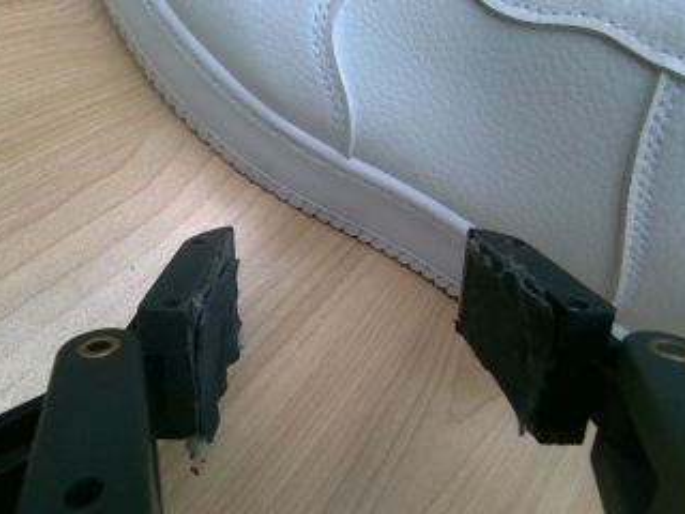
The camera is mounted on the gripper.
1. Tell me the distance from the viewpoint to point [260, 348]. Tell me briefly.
Close to 132 millimeters.
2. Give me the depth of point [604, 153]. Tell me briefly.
114 millimeters.
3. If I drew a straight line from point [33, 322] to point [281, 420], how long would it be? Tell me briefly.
approx 70 millimeters
